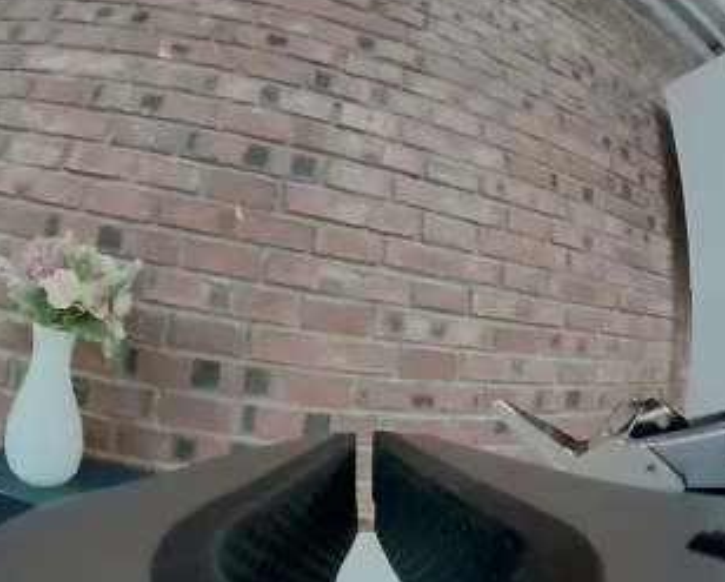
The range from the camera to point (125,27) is 0.51 metres.
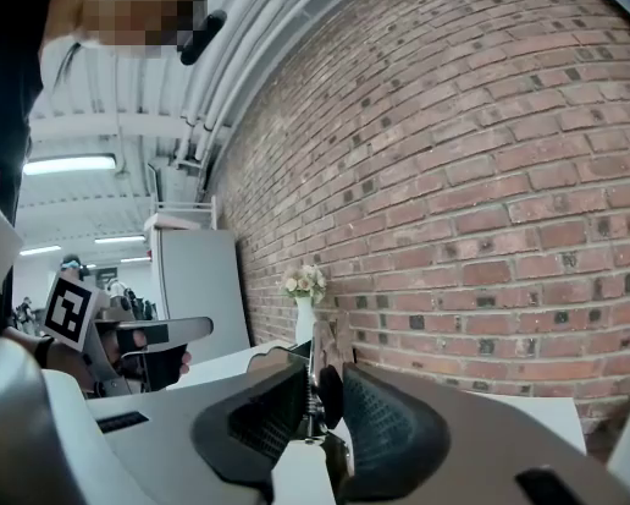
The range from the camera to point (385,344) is 0.52 metres.
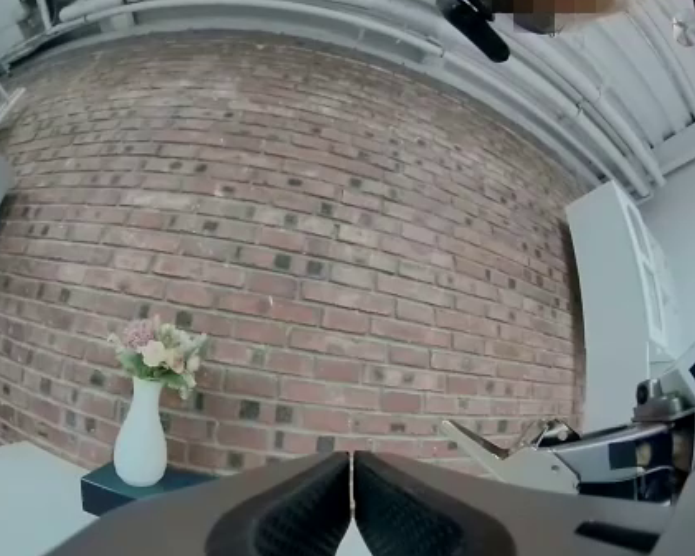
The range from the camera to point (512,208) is 0.96 metres.
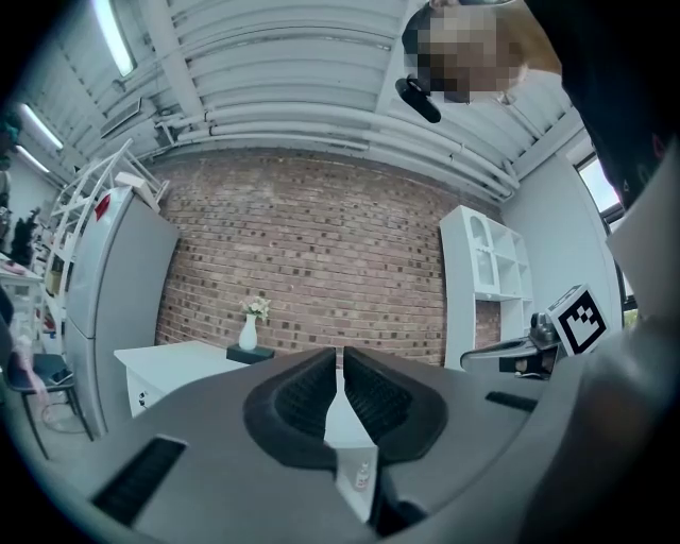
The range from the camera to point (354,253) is 1.18 metres.
